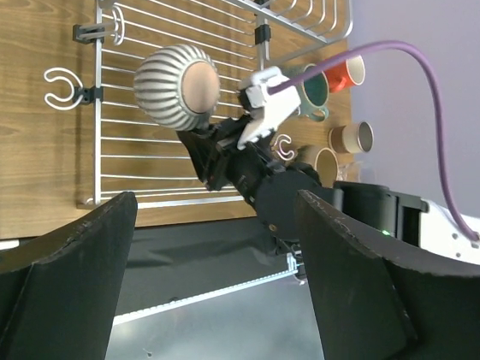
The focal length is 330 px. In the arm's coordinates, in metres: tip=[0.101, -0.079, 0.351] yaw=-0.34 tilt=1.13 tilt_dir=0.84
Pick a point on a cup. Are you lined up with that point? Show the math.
Cup: pixel (174, 86)
Spot straight below the gripper: (43, 193)
Gap right in the picture ≈ 0.095 m
Gap up in the picture ≈ 0.115 m
Picture right, in the arm's axes = (cos(yaw), sin(yaw)) = (cos(-0.34), sin(-0.34)) = (0.943, -0.333)
Picture up, in the arm's axes = (-sin(yaw), cos(yaw)) = (0.333, 0.943)
Move = gap right × picture right + gap up × picture up = 0.095 × (0.943, -0.333) + 0.115 × (0.333, 0.943) = (0.128, 0.077) m
Goal = tip + move = (0.101, -0.079) + (0.128, 0.077) = (0.229, -0.002) m
Distance to move = √(0.128² + 0.077²) = 0.149 m
Lined up (within 0.02 m)? 0.149 ≥ 0.02, so no
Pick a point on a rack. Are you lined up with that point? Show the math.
Rack: pixel (139, 162)
Spot straight below the gripper: (43, 193)
Gap right in the picture ≈ 0.130 m
Gap up in the picture ≈ 0.045 m
Picture right, in the arm's axes = (cos(yaw), sin(yaw)) = (cos(-0.34), sin(-0.34)) = (0.943, -0.333)
Picture up, in the arm's axes = (-sin(yaw), cos(yaw)) = (0.333, 0.943)
Move = gap right × picture right + gap up × picture up = 0.130 × (0.943, -0.333) + 0.045 × (0.333, 0.943) = (0.138, -0.001) m
Goal = tip + move = (0.101, -0.079) + (0.138, -0.001) = (0.239, -0.080) m
Distance to move = √(0.138² + (-0.001)²) = 0.138 m
Lined up (within 0.02 m)? 0.138 ≥ 0.02, so no
